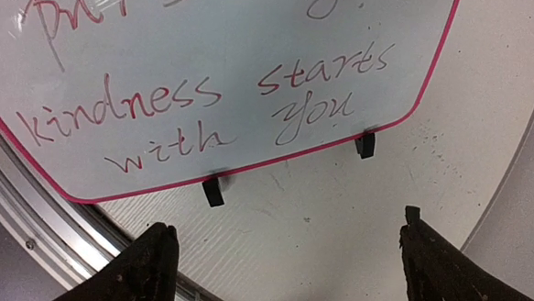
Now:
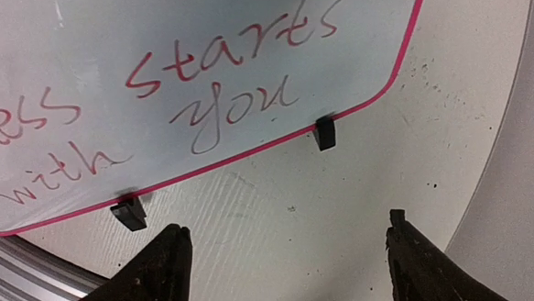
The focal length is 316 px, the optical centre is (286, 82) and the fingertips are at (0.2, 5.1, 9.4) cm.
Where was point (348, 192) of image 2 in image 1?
[354, 219]
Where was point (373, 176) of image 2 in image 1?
[376, 213]
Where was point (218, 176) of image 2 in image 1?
[261, 176]
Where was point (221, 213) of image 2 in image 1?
[251, 206]
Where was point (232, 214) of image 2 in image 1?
[259, 209]
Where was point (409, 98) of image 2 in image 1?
[418, 159]
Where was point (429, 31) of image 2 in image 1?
[444, 111]
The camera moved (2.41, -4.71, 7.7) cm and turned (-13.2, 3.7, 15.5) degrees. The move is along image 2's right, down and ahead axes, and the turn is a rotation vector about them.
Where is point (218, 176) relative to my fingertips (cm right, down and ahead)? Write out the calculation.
Match in image 1: (261, 176)
Lens distortion: small
With the camera's turn undone = (261, 176) rotated by (13.2, -3.7, -15.5) degrees = (258, 107)
Disparity in y = 107 − 176 = -69 px
Pixels from centre = 107 − 82 = 25 px
Depth = (focal length × move down − pixels from centre × move ahead) / disparity = (316 × (-4.71) − 25 × 7.7) / (-69) = (-1488.36 − 192.5) / (-69) = -1680.86 / (-69) = 24.4 cm
Right of the camera ≈ -5.5 cm
Down from the camera ≈ 7.6 cm
From the fingertips = (right, down, depth) − fingertips = (-5.5, 7.6, 24.4) − (0.2, 5.1, 9.4) = (-5.7, 2.5, 15.0) cm
Between the fingers? no
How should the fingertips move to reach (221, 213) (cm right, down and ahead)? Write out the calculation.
Match in image 1: (251, 206)
Lens distortion: significant, but it mostly cancels in the depth
With the camera's turn undone = (251, 206) rotated by (13.2, -3.7, -15.5) degrees = (256, 136)
Disparity in y = 136 − 213 = -77 px
Pixels from centre = 136 − 82 = 54 px
Depth = (focal length × move down − pixels from centre × move ahead) / disparity = (316 × (-4.71) − 54 × 7.7) / (-77) = (-1488.36 − 415.8) / (-77) = -1904.16 / (-77) = 24.7 cm
Right of the camera ≈ -5.5 cm
Down from the camera ≈ 11.1 cm
From the fingertips = (right, down, depth) − fingertips = (-5.5, 11.1, 24.7) − (0.2, 5.1, 9.4) = (-5.7, 6.0, 15.3) cm
Between the fingers? no
